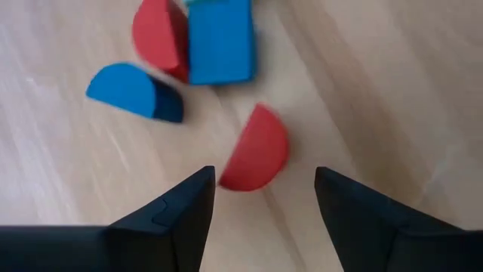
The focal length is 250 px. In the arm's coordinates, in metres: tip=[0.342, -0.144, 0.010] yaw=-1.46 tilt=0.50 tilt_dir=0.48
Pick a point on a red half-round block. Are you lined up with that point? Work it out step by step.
Red half-round block: at (255, 151)
Going straight down, the gripper lands at: (266, 181)
Error right in the image ≈ -0.004 m
Error up in the image ≈ 0.013 m
Image right, in the arm's axes = (cos(yaw), sin(yaw)) = (cos(-1.46), sin(-1.46)) = (0.111, -0.994)
Image up, in the arm's axes = (-sin(yaw), cos(yaw)) = (0.994, 0.111)
Move = error right * image right + error up * image up = -0.004 * (0.111, -0.994) + 0.013 * (0.994, 0.111) = (0.012, 0.005) m
New position = tip + move = (0.342, -0.144) + (0.012, 0.005) = (0.354, -0.139) m
Distance to move = sqrt(0.012^2 + 0.005^2) = 0.013 m
Lined up (within 0.02 m)? 0.013 < 0.02, so yes
